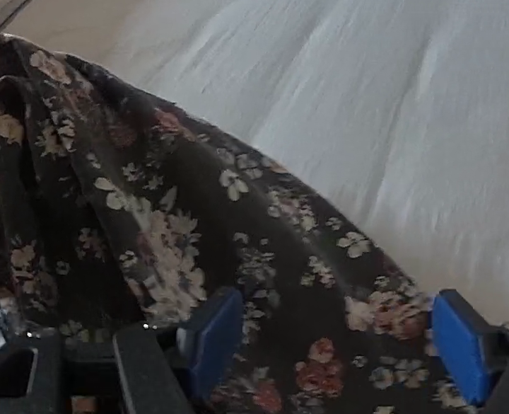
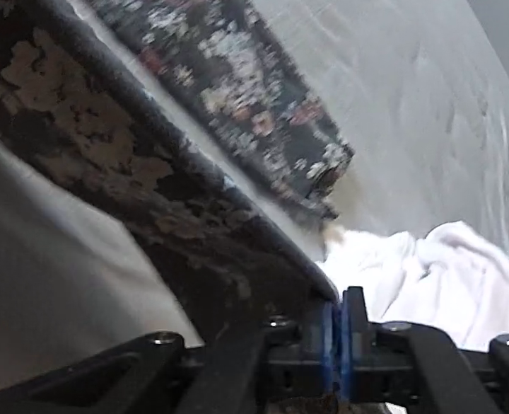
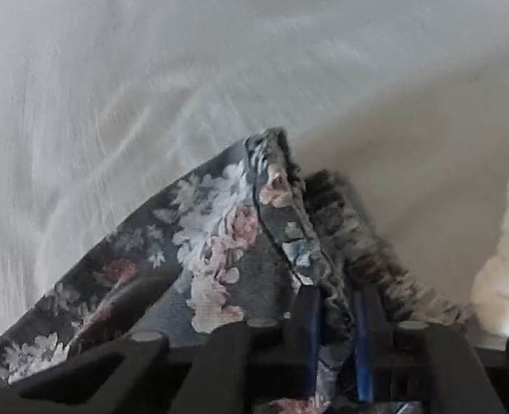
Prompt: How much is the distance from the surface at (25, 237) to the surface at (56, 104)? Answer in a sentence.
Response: The distance from the surface at (25, 237) to the surface at (56, 104) is 132 mm.

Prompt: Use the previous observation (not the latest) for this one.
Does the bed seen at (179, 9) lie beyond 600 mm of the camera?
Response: no

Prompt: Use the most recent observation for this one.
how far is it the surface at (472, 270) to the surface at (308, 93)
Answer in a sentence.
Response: The Euclidean distance from the surface at (472, 270) to the surface at (308, 93) measures 133 mm.

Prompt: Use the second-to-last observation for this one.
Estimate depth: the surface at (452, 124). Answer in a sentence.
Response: The estimated depth of the surface at (452, 124) from the camera is 759 mm.

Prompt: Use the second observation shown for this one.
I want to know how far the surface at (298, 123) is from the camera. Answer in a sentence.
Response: The distance between the lens and the surface at (298, 123) is 455 mm.

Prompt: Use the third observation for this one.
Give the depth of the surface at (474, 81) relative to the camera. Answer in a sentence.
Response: The photo places the surface at (474, 81) at a depth of 219 mm.

